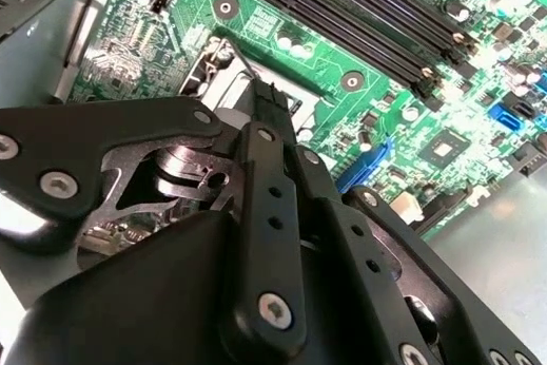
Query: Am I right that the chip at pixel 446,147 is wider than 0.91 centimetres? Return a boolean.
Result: true
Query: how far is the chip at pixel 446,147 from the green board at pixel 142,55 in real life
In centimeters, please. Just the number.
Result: 17.5
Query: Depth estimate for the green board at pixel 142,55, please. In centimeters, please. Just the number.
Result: 21.0
